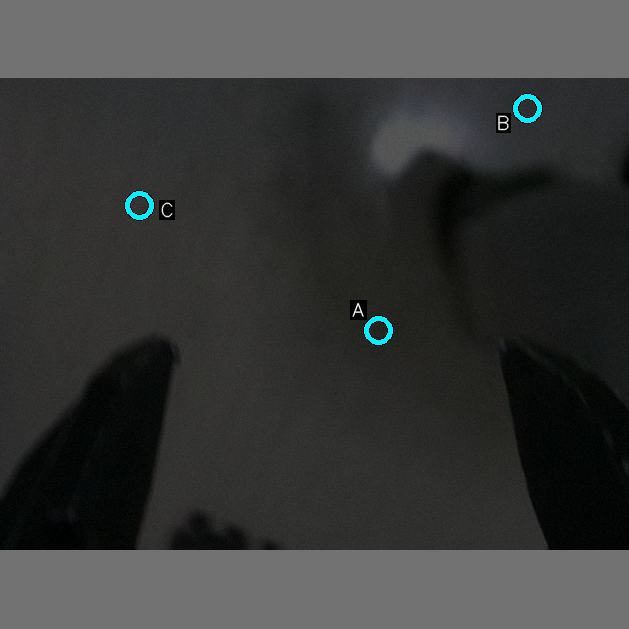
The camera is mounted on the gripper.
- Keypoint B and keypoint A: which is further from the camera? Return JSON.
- {"value": "keypoint A"}
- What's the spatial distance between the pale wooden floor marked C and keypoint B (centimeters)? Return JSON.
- {"value_cm": 42.1}
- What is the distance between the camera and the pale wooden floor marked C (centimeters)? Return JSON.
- {"value_cm": 60.5}
